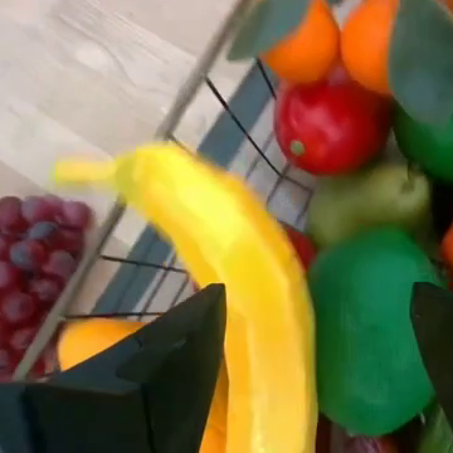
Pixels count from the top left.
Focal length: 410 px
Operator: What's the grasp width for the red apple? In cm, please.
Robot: 5.6 centimeters
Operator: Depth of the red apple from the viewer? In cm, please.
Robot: 18.7 centimeters
